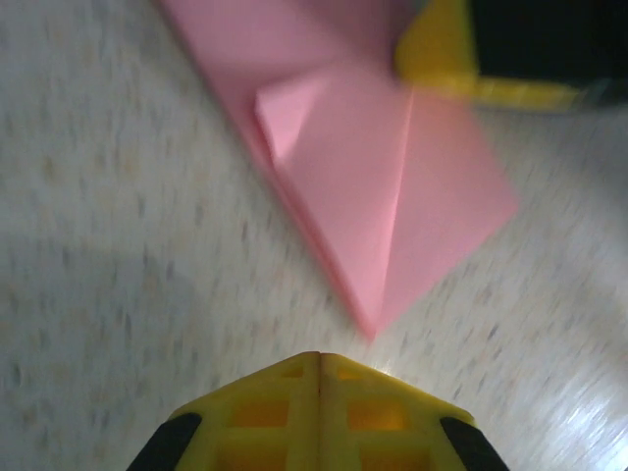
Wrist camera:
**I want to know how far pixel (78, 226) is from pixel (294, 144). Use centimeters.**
Approx. 7.2 cm.

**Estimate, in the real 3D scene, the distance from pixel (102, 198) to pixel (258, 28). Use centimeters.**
Approx. 7.8 cm.

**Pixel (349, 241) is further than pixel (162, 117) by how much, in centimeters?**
Approx. 2.1 cm.

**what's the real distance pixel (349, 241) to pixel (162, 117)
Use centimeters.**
Approx. 7.5 cm.

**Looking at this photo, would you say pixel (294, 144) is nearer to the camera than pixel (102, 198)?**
Nope.

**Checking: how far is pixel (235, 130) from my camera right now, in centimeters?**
Approx. 12.7 cm.

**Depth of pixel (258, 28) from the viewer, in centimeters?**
Approx. 13.3 cm.

